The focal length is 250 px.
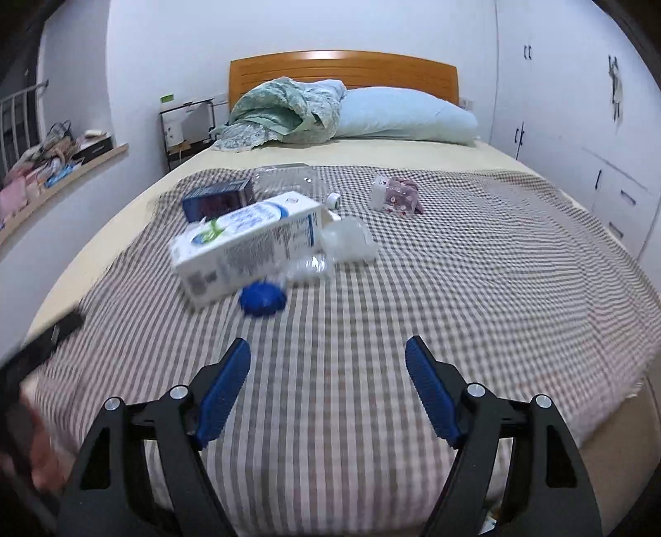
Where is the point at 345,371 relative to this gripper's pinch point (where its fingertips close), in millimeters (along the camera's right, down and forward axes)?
(14, 51, 89)

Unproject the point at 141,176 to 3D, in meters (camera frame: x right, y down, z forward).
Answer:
(-1.270, -0.665, 1.290)

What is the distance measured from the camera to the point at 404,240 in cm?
39.4

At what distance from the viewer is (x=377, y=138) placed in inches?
44.31

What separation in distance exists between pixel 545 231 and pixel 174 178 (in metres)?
1.149

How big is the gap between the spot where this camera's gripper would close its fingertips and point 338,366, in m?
0.105

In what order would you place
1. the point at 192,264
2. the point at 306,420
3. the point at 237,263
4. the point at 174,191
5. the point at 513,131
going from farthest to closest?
the point at 513,131
the point at 174,191
the point at 237,263
the point at 192,264
the point at 306,420

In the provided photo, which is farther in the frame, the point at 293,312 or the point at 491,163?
the point at 491,163

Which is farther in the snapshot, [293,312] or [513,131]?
[513,131]

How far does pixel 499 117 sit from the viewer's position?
1507 millimetres

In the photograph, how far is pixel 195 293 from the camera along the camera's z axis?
10.50 inches

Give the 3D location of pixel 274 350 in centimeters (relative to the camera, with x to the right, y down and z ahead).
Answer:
(-5.2, 7.3, 23.5)

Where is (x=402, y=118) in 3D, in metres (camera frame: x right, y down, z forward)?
(0.366, -0.775, 1.059)

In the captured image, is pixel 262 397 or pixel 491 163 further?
pixel 491 163

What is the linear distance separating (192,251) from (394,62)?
1986mm

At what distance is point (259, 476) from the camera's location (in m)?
0.145

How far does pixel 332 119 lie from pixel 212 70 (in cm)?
130.0

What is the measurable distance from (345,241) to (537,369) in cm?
28.4

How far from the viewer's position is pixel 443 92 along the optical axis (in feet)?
4.757

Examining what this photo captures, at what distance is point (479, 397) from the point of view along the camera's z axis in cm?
6.5

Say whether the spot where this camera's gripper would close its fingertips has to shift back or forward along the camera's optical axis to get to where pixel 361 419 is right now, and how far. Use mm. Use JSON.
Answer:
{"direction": "forward", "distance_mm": 54}

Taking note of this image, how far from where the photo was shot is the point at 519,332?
23.9 centimetres

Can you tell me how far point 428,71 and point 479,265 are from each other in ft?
6.273

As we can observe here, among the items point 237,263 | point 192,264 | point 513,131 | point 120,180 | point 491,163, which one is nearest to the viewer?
point 192,264

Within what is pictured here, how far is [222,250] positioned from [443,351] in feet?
0.845

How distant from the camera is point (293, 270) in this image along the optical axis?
316 mm

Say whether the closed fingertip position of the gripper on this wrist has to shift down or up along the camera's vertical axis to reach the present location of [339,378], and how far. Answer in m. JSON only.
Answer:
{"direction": "down", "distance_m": 0.056}
